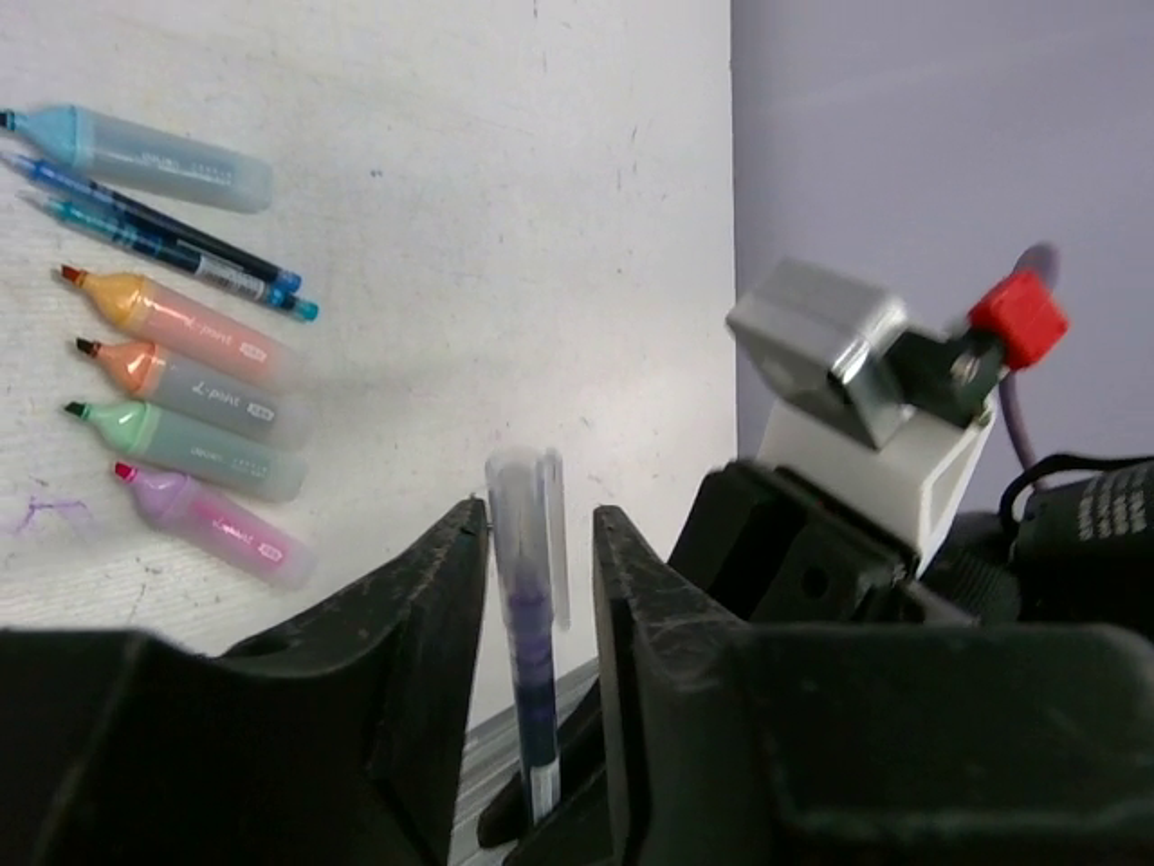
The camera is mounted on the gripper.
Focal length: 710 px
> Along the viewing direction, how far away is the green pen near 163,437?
0.293 metres
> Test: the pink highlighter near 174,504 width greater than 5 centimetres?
No
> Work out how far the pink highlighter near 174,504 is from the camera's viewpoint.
0.298 metres
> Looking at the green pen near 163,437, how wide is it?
0.022 metres
